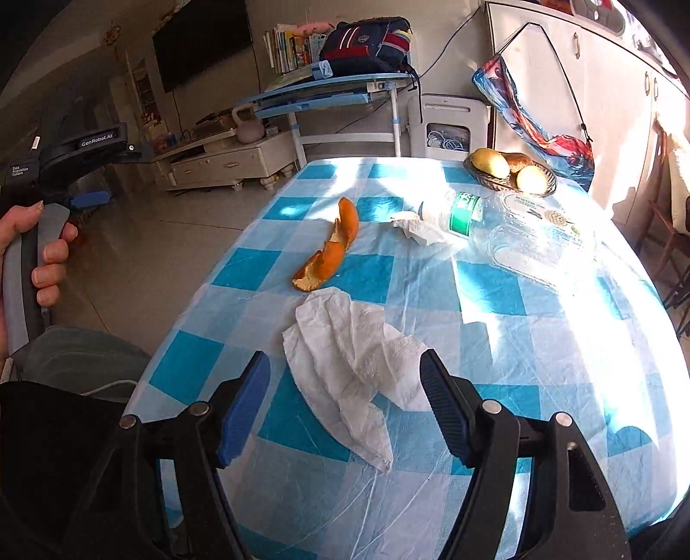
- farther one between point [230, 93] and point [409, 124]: Point [230, 93].
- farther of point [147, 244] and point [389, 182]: Point [147, 244].
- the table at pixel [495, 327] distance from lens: 16.1 centimetres.
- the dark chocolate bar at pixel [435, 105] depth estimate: No dark chocolate bar in view.
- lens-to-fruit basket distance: 31.5 centimetres.
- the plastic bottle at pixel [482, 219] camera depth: 18.6 centimetres.
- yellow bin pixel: No yellow bin in view.
